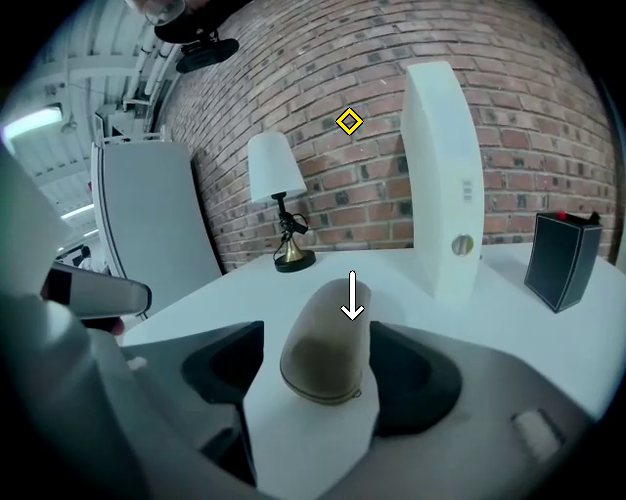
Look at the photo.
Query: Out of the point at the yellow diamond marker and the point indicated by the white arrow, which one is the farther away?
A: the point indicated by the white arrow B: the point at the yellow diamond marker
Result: B
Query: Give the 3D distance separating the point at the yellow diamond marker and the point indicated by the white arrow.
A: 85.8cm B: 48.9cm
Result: B
